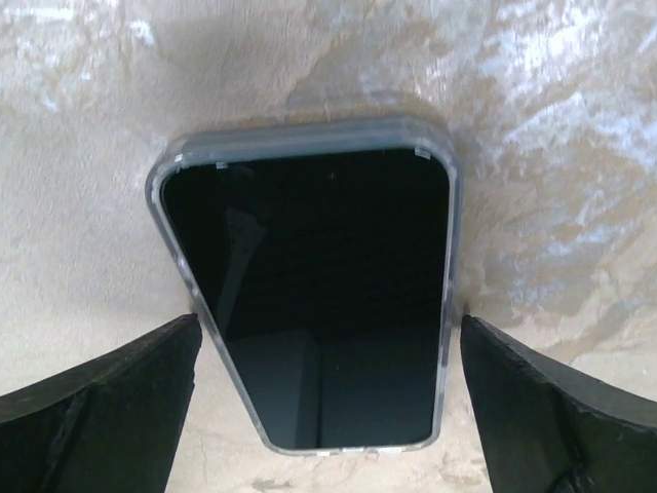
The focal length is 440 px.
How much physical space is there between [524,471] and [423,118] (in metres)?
0.082

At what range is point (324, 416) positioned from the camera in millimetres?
175

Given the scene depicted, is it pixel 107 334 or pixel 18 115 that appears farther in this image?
pixel 107 334

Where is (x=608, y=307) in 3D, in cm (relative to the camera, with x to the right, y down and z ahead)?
(9.6, 2.1, 14.4)

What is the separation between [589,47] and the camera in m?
0.091

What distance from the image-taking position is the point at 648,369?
0.166 m

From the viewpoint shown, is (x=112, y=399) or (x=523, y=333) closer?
(x=112, y=399)

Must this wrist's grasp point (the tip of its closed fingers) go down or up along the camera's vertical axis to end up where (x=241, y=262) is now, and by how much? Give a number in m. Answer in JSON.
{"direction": "up", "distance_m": 0.021}

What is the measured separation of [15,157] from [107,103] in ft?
0.103

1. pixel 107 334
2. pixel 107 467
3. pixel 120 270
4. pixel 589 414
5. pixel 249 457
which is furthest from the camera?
pixel 249 457

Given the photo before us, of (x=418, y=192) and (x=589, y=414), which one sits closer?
(x=589, y=414)

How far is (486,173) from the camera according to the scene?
11.2 centimetres

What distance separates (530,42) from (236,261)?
3.50 inches

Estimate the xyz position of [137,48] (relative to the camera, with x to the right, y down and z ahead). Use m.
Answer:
(-0.041, -0.042, 0.096)

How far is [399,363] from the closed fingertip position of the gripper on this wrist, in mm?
28

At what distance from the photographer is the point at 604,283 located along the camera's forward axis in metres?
0.137

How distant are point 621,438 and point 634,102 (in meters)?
0.079

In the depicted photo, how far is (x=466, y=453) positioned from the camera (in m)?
0.214

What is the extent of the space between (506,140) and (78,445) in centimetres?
11.2

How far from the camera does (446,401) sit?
0.183 metres

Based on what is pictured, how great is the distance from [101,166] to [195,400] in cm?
11.1

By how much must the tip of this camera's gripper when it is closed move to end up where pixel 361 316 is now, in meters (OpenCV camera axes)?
(0.010, -0.004, -0.012)

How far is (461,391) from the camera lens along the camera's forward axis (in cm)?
17.8

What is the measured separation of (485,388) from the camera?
0.386ft

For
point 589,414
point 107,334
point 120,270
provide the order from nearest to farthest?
point 589,414, point 120,270, point 107,334

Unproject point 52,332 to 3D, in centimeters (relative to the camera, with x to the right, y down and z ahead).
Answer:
(-9.7, 3.0, 16.0)

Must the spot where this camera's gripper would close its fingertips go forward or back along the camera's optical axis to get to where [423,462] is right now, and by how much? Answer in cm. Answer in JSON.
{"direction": "forward", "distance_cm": 7.3}
